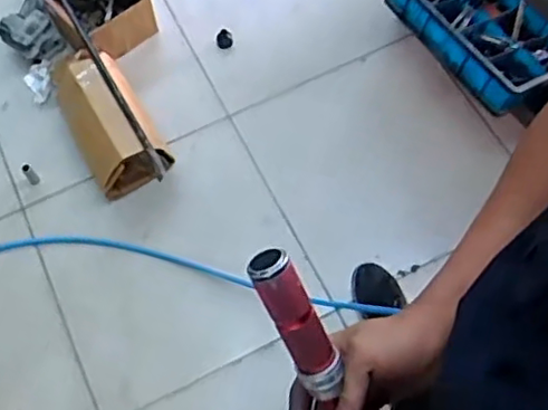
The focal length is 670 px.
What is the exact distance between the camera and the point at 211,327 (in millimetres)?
1590

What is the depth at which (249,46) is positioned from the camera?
1.949 m

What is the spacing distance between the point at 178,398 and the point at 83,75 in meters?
0.843

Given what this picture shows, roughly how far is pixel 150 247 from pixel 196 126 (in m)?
0.358

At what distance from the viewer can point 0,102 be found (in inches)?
73.16

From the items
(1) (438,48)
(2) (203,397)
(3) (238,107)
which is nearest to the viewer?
(2) (203,397)

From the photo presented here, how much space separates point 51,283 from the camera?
164.5 centimetres

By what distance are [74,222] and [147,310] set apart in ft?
1.024

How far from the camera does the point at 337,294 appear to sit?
65.67 inches

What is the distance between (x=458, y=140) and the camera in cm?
168.5

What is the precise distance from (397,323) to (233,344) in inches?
42.22

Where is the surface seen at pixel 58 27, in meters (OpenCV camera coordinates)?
(-0.615, -0.506, 1.872)

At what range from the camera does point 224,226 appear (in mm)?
1707

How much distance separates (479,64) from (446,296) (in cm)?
120.0

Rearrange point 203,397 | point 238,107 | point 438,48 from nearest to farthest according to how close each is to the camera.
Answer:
point 203,397 → point 438,48 → point 238,107

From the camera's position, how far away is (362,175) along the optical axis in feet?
5.681

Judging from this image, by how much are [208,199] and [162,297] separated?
0.926ft

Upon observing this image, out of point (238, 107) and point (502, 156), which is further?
point (238, 107)

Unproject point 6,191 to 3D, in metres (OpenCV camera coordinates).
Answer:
(-0.714, -0.035, 1.761)

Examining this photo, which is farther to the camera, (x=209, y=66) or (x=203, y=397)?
(x=209, y=66)

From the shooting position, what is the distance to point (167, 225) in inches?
67.20

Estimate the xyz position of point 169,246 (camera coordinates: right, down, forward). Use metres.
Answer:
(-0.264, 0.104, 1.684)
